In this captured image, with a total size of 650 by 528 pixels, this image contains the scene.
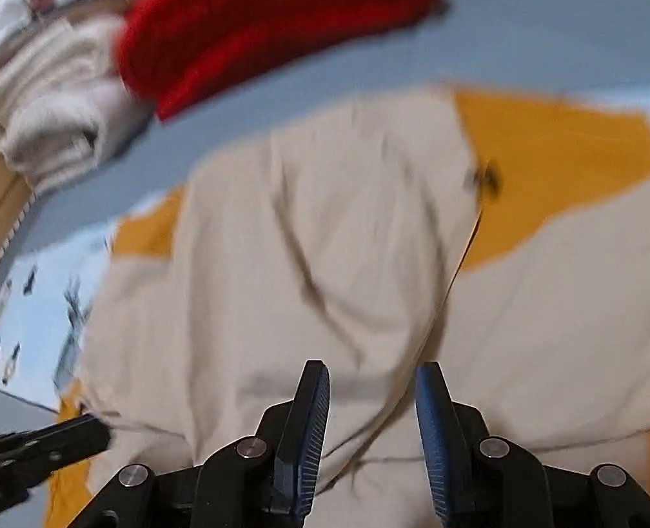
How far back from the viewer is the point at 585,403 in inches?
7.07

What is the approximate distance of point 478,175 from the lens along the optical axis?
294 millimetres

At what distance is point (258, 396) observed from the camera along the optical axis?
0.274 m

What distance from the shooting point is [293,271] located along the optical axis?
0.321 meters

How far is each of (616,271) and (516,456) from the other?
203 millimetres

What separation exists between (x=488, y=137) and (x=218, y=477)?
1.100 ft

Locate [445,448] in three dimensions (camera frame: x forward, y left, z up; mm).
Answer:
(78, -26, -41)

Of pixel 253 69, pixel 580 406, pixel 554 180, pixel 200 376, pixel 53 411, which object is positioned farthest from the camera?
pixel 253 69

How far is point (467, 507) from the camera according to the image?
0.203 ft

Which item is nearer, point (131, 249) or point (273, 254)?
point (273, 254)

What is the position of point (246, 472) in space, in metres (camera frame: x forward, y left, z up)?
(0.071, 0.017, -0.041)

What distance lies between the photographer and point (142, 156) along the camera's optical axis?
0.692 meters

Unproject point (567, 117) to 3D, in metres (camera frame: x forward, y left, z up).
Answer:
(0.296, -0.216, 0.136)

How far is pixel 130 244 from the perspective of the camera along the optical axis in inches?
17.21

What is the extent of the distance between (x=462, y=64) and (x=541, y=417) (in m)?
0.419

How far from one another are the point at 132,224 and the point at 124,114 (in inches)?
15.37

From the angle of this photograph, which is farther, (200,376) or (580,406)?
(200,376)

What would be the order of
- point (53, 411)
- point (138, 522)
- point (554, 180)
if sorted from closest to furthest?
point (138, 522), point (554, 180), point (53, 411)

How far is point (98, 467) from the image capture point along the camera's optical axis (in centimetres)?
28.6

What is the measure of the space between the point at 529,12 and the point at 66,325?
2.718 feet

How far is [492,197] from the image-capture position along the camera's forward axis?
0.908 feet

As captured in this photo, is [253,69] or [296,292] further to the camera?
[253,69]

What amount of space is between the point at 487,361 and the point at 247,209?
257mm
